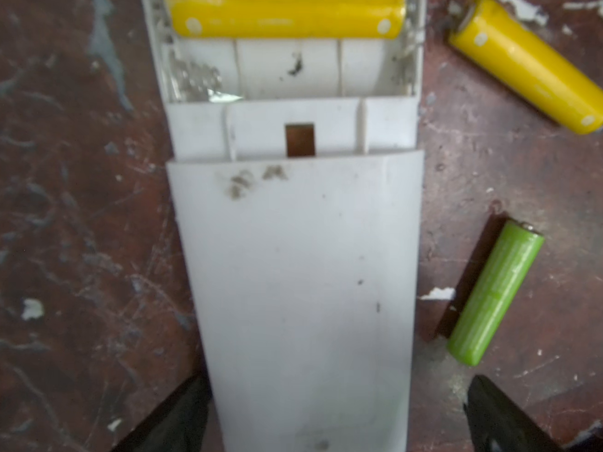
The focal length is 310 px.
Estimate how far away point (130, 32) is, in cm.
6.4
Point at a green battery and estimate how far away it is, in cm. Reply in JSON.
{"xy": [511, 258], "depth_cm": 8.6}
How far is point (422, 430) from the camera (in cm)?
11.7
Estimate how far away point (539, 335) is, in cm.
11.0
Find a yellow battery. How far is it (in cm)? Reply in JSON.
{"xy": [499, 44], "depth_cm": 6.8}
